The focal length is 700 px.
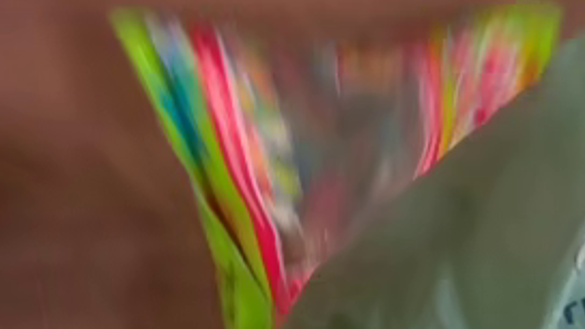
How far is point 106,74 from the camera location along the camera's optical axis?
240mm

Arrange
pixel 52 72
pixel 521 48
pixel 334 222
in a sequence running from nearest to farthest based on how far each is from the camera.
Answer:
pixel 52 72 → pixel 334 222 → pixel 521 48

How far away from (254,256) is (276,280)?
0.45 inches

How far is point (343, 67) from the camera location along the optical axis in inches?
10.57

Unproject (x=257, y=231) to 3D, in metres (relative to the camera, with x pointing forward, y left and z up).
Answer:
(0.255, 0.011, -0.024)

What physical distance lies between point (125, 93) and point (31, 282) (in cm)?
6.5

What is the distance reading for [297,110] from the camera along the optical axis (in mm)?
263

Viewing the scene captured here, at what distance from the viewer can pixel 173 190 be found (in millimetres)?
249

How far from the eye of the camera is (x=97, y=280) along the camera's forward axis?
9.54 inches

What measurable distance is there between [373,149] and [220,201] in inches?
2.46

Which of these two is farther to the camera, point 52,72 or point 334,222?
point 334,222

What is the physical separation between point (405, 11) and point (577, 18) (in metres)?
0.09

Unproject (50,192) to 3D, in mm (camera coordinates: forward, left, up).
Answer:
(237, 73, -9)

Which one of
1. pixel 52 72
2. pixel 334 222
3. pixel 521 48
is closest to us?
pixel 52 72

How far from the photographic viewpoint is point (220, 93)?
253 mm

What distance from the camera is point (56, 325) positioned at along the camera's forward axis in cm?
23.9

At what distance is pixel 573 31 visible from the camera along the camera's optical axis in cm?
30.6

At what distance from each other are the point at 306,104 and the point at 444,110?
0.06 meters

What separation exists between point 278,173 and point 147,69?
0.182 feet

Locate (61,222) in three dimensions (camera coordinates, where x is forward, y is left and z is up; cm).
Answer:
(23.8, 7.0, -1.8)

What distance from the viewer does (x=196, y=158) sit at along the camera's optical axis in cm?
25.0
